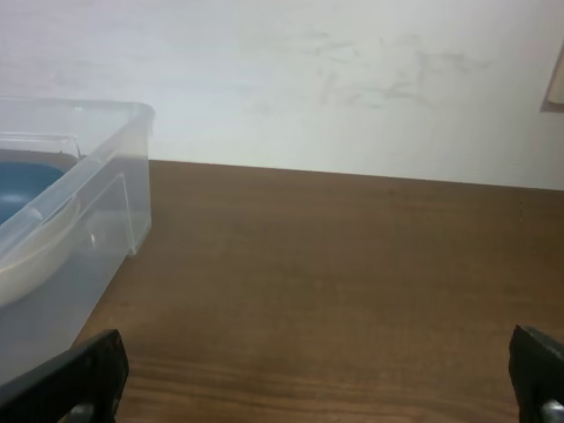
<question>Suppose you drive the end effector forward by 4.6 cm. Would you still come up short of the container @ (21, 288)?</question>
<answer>Yes</answer>
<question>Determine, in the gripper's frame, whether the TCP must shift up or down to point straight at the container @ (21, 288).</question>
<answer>down</answer>
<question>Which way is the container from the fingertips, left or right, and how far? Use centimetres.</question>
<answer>17 to the left</answer>
